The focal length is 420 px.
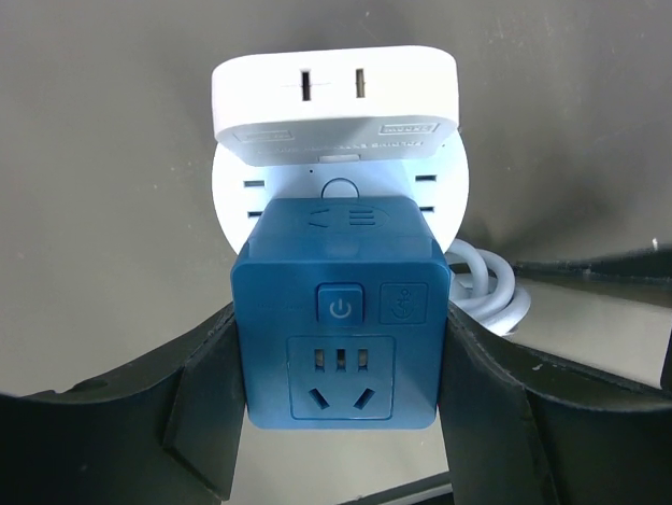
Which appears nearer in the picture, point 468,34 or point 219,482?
point 219,482

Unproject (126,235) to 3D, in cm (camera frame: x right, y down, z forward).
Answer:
(-10.1, -0.8, 20.2)

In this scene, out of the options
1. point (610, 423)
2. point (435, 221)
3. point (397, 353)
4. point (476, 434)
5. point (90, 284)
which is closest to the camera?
point (610, 423)

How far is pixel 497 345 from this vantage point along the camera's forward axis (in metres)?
0.097

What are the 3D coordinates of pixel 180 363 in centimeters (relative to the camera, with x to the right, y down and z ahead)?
(-3.3, 2.3, 8.7)

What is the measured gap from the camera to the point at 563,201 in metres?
0.202

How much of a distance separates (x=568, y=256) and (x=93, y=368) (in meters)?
0.265

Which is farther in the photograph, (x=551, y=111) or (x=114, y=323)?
(x=114, y=323)

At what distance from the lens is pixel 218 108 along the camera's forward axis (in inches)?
4.31

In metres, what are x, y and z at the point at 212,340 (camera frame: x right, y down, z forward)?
(-0.030, 0.021, 0.102)

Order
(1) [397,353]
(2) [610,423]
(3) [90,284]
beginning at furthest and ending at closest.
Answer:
1. (3) [90,284]
2. (1) [397,353]
3. (2) [610,423]

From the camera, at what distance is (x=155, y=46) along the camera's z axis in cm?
16.9

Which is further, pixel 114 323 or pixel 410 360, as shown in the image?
pixel 114 323

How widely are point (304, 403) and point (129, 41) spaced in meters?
0.155

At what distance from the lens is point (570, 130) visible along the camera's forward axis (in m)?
0.188

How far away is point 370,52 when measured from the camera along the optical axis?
0.341 feet

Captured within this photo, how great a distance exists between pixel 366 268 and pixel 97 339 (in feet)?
0.609

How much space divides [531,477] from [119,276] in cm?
20.3

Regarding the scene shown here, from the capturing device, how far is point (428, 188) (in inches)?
6.39

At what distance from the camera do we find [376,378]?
123mm

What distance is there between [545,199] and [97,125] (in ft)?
0.681

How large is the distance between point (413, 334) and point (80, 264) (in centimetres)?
17.5

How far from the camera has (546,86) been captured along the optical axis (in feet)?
0.588
